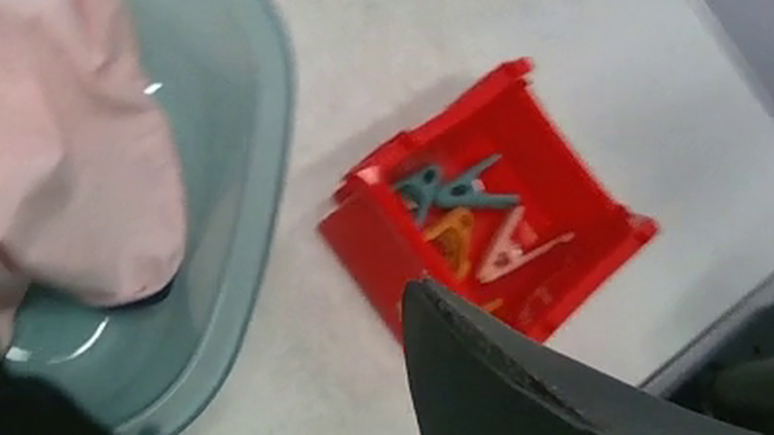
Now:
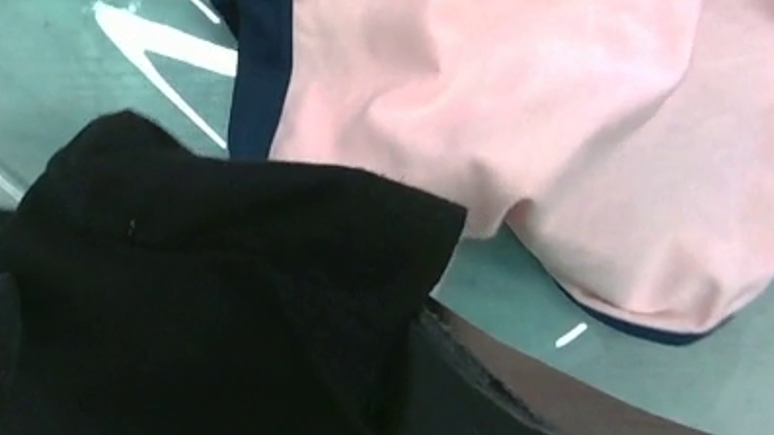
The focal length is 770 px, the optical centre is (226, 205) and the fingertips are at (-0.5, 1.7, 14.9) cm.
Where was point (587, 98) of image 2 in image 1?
[18, 184]
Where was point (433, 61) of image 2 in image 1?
out of view
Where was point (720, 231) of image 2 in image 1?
[147, 231]
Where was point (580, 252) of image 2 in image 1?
[65, 269]
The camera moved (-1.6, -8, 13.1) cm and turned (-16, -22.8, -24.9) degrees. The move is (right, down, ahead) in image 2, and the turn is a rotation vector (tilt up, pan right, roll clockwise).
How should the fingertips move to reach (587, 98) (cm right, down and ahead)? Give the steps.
Match in image 1: (18, 184)
Lens distortion: small
With the camera's turn undone = (18, 184) rotated by (16, 22.8, 24.9) degrees = (397, -55)
Disparity in x = 397 - 587 = -190 px
Pixels from centre = 397 - 226 = 171 px
Depth = (focal length · move right - pixels from centre · move ahead) / disparity = (770 · (-1.6) - 171 · 13.1) / (-190) = (-1232 - 2240.1) / (-190) = -3472.1 / (-190) = 18.3 cm
Right of the camera = (x - centre x) · depth / focal length = (587 - 226) · 18.3 / 770 = 8.6 cm
Down from the camera = (y - centre y) · depth / focal length = (98 - 205) · 18.3 / 770 = -2.5 cm
From the fingertips = (right, down, depth) - fingertips = (8.6, -2.5, 18.3) - (-0.5, 1.7, 14.9) = (9.1, -4.2, 3.4) cm
Between the fingers? no
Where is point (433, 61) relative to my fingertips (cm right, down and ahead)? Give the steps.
Match in image 1: out of view, so can't triangulate
Depth by eye ≈ 18.9 cm
Right of the camera = (x - centre x) · depth / focal length = (433 - 226) · 18.9 / 770 = 5.1 cm
Down from the camera = (y - centre y) · depth / focal length = (61 - 205) · 18.9 / 770 = -3.5 cm
From the fingertips = (right, down, depth) - fingertips = (5.1, -3.5, 18.9) - (-0.5, 1.7, 14.9) = (5.6, -5.2, 4.0) cm
Between the fingers? no
